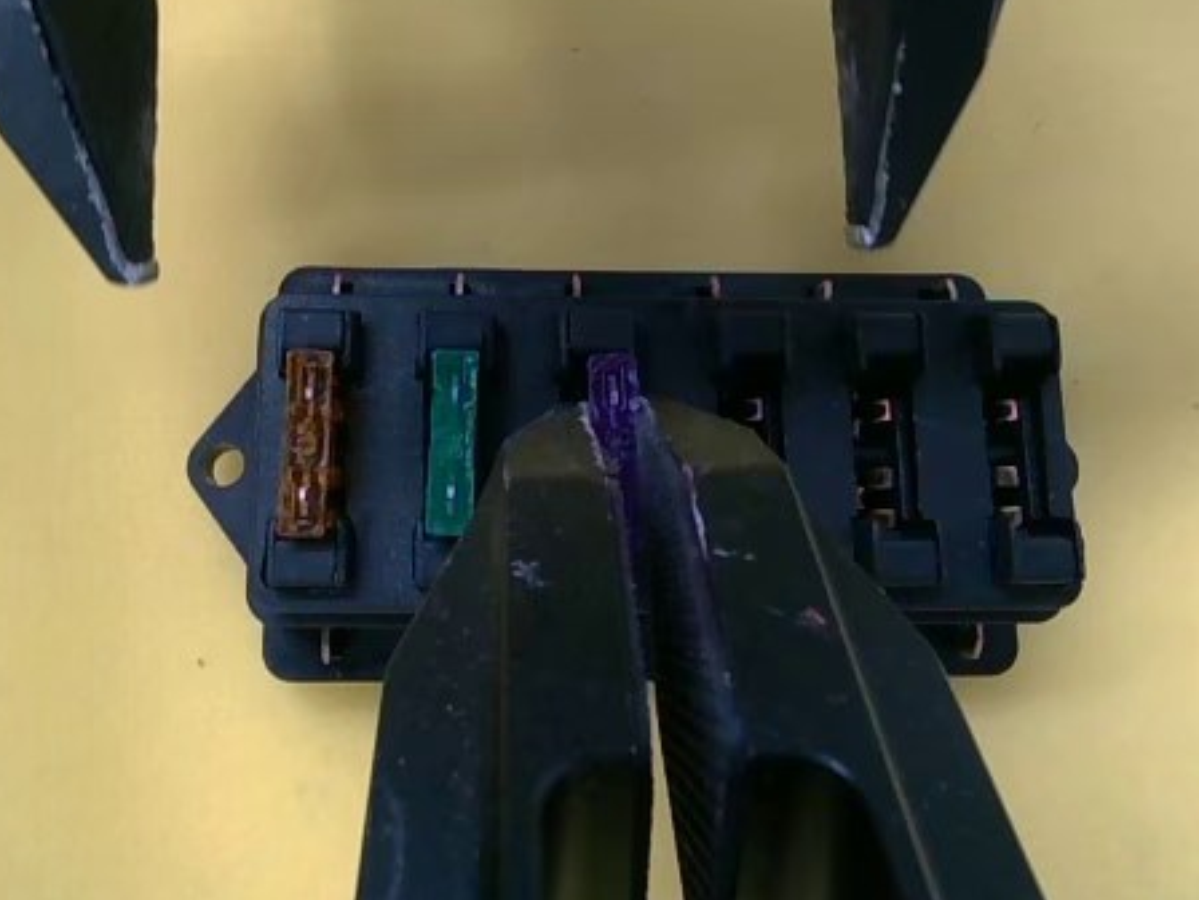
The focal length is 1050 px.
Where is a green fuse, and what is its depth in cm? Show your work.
Location: (448, 443)
Edge pixels: (448, 537), (456, 350)
Size in the image = sqrt((456 - 448)**2 + (537 - 350)**2) = 187 px
Actual size ~ 2.0 cm
Depth = focal length * actual size / size in the image = 1050 * 2.0 / 187 = 11.2 cm
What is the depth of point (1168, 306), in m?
0.137
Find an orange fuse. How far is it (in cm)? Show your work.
Location: (311, 443)
Edge pixels: (306, 540), (310, 350)
Size in the image = sqrt((310 - 306)**2 + (540 - 350)**2) = 190 px
Actual size ~ 2.0 cm
Depth = focal length * actual size / size in the image = 1050 * 2.0 / 190 = 11.1 cm
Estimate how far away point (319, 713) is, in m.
0.124
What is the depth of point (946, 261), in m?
0.137
